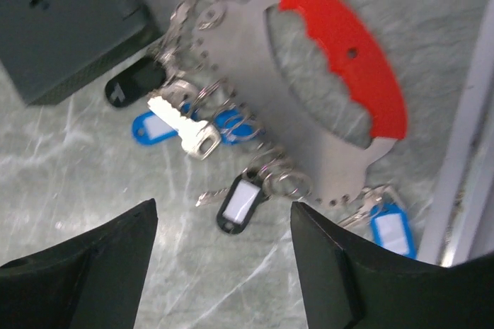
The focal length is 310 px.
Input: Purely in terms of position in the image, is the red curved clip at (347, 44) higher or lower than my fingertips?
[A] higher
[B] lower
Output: [A] higher
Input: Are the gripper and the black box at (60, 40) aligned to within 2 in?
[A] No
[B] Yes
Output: [A] No
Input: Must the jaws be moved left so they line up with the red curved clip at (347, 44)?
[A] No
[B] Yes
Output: [A] No
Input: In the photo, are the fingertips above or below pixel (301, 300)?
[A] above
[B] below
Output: [A] above
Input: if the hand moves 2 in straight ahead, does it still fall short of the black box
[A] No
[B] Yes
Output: [B] Yes
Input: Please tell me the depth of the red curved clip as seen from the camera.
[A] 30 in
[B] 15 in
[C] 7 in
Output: [C] 7 in
